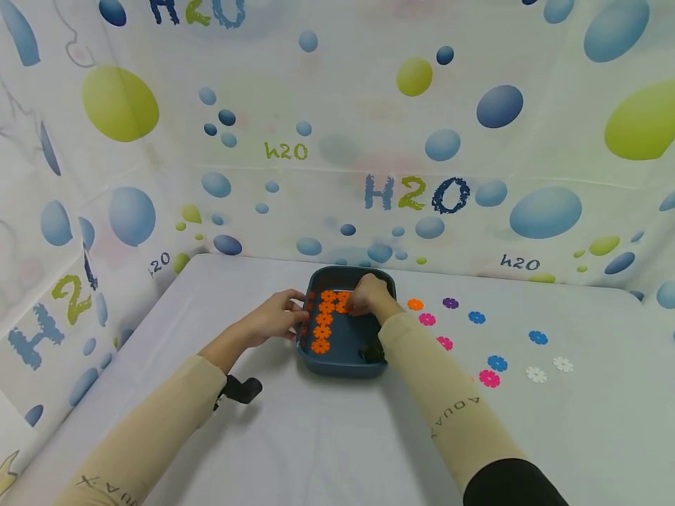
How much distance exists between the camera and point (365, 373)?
552mm

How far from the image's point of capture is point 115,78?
54.7 cm

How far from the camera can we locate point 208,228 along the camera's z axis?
76.1 centimetres

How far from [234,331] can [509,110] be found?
553 millimetres

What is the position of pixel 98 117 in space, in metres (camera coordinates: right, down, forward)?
(-0.387, -0.243, 0.549)

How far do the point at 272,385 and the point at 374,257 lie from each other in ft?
1.231

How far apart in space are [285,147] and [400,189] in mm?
231

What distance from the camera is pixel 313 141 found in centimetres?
59.3

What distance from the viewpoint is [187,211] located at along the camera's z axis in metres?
0.734

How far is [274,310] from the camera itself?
50.6cm

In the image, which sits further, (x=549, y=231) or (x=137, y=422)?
(x=549, y=231)

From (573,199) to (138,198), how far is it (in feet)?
2.675

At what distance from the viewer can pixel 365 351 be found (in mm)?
528

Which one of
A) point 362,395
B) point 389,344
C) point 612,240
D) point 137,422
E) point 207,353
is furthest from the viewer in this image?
point 612,240

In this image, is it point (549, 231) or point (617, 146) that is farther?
point (549, 231)

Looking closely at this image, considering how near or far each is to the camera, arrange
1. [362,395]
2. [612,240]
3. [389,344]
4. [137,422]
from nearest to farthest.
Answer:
[137,422] < [389,344] < [362,395] < [612,240]

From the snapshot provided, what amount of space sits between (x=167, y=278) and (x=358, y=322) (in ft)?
1.449

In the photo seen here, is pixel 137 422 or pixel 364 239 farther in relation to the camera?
pixel 364 239

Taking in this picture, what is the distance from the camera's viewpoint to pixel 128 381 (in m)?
0.540

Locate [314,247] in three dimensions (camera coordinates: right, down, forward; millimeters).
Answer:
(-52, -15, 767)

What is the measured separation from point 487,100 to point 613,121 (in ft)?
0.660

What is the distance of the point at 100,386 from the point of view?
0.526m

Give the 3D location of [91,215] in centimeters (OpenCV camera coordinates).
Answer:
(-39.9, -6.7, 55.0)
